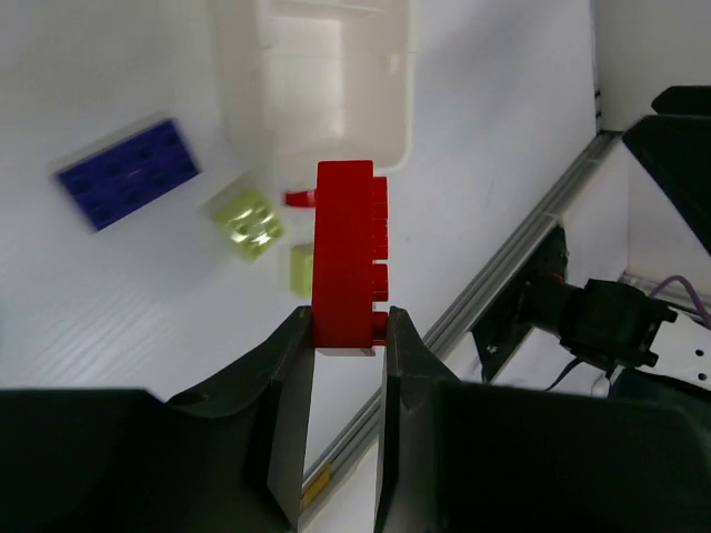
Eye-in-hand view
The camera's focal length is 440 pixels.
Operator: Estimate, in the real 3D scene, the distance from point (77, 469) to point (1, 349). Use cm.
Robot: 23.5 cm
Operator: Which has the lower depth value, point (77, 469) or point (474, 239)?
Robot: point (77, 469)
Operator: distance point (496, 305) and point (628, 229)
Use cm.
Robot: 38.9 cm
